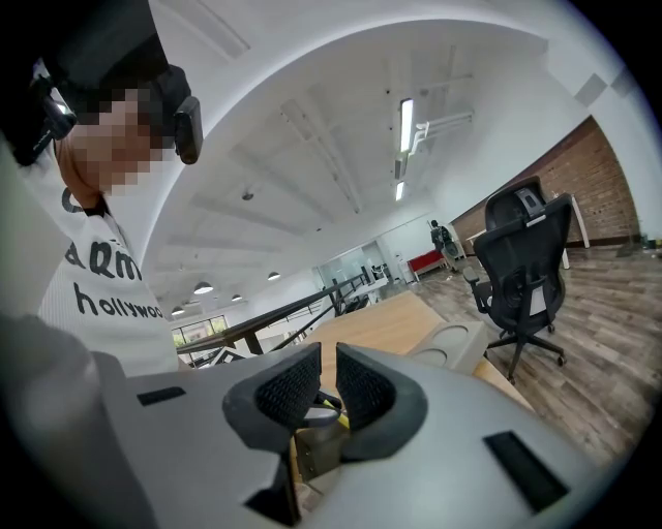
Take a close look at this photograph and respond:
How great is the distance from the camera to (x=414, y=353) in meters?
0.287

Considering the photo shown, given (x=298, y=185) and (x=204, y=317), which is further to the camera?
(x=204, y=317)

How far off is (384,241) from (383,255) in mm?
512

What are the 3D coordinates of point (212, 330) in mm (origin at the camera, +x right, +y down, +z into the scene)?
(-4891, 2557, 5333)

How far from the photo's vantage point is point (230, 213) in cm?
331.1

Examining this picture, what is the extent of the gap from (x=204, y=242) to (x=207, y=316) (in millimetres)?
3486

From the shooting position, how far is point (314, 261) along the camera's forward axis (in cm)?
565.6

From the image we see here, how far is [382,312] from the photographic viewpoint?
948 millimetres

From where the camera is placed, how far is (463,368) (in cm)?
20.1

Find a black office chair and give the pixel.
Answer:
[528,262]

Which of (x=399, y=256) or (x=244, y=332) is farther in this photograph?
(x=399, y=256)

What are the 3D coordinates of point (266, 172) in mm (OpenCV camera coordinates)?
(-1277, -1907, 2687)

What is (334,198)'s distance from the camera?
4565mm

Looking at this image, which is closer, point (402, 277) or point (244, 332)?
point (244, 332)

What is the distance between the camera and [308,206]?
4426 millimetres

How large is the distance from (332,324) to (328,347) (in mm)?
442

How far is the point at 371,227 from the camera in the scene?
5409mm

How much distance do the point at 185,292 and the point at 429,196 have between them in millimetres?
10417
